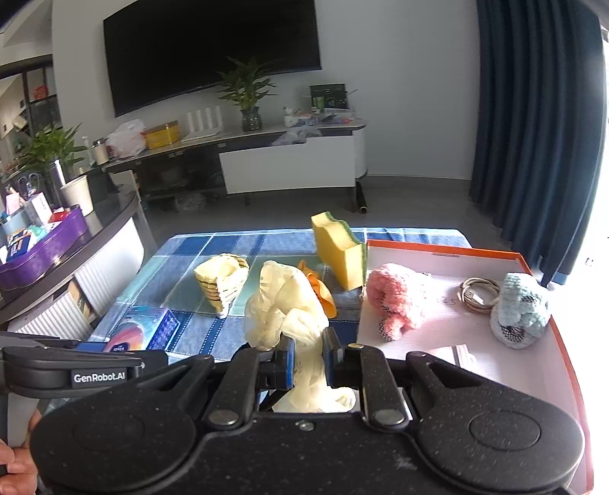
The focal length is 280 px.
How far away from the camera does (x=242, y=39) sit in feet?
3.67

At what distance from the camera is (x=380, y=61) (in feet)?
3.91

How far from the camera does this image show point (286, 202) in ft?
5.15

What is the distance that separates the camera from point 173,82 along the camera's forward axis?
1.28m

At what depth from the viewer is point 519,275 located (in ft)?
0.82

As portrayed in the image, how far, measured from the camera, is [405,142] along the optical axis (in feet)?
4.79

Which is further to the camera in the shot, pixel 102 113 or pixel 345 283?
pixel 102 113

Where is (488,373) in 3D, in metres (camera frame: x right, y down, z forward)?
(0.190, 0.110, 0.234)

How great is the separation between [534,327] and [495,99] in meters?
1.35

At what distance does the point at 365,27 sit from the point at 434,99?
1.825ft

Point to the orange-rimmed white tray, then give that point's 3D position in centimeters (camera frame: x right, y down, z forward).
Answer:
(464,324), at (18.8, 6.7, 29.1)

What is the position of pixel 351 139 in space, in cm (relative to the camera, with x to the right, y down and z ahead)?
(19.2, -53.0, 108.6)

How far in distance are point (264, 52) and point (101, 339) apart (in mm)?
1492

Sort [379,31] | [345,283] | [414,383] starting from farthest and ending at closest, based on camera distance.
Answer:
[379,31]
[345,283]
[414,383]

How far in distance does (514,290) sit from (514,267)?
0.388 feet

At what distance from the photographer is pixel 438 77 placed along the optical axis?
1.18 metres

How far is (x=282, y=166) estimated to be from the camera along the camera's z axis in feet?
3.90

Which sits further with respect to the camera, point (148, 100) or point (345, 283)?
point (148, 100)

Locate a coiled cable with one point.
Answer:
(478, 293)

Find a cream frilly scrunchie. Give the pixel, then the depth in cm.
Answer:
[287,301], 14.4 cm
